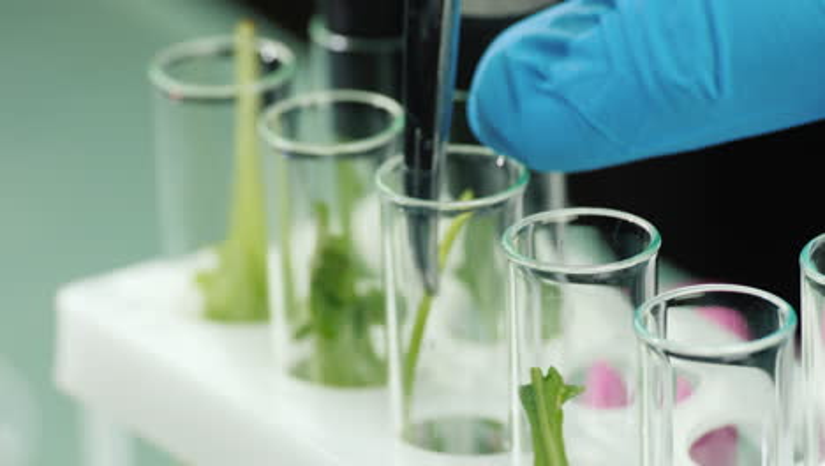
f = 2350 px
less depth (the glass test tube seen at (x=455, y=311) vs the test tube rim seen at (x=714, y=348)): test tube rim
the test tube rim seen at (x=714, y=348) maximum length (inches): 0.7
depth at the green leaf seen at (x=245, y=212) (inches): 12.5
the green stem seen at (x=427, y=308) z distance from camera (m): 0.283
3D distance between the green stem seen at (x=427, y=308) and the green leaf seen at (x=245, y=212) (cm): 4.4
